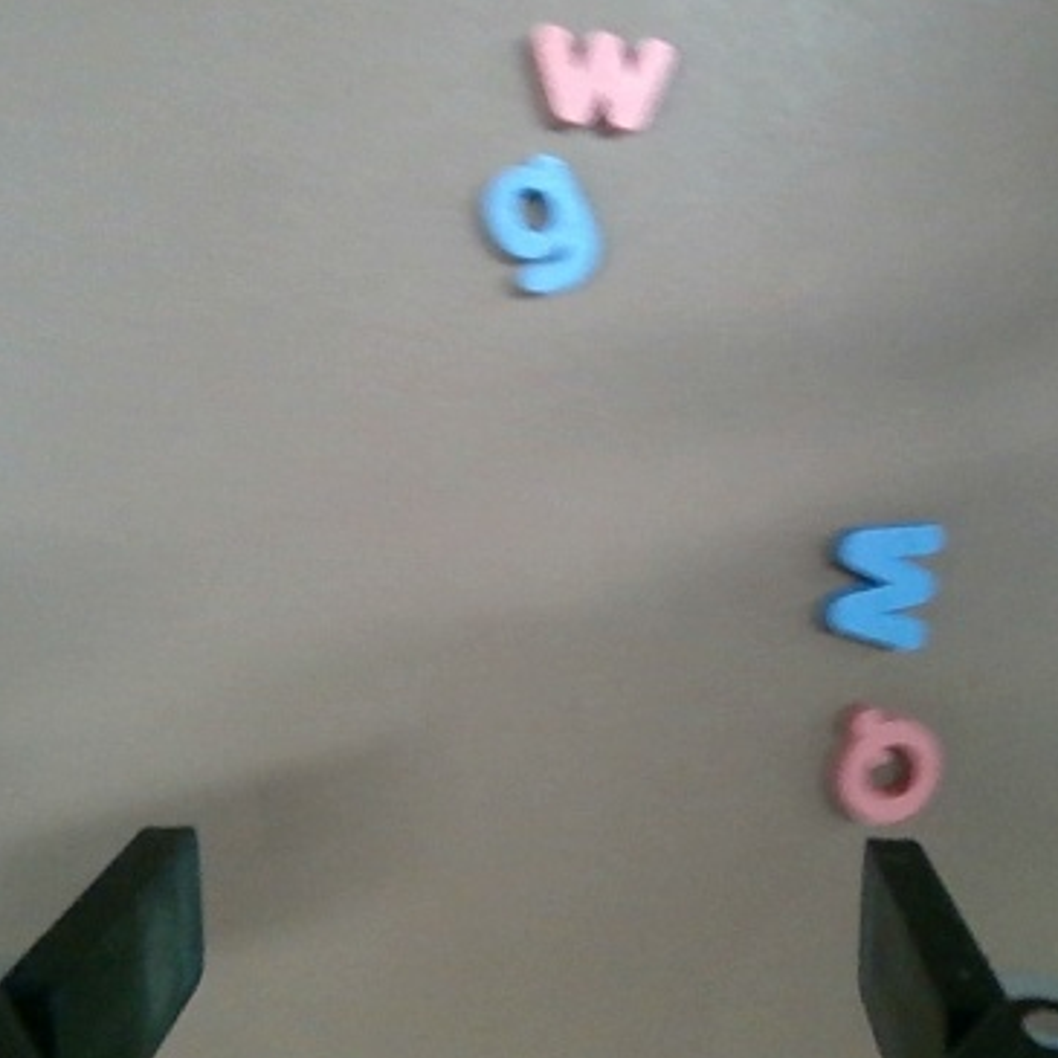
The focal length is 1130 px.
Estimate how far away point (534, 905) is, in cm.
32.3
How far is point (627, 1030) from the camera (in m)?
0.336
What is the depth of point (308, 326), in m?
0.285
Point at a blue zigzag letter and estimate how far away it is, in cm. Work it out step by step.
Position in the image: (868, 613)
Endpoints: (871, 643), (893, 526)
Span in the image = √((893 − 871)² + (643 − 526)²) = 119 px
True span ≈ 3.5 cm
Depth = focal length × true span ÷ span in the image = 1130 × 3.5 ÷ 119 = 33.2 cm
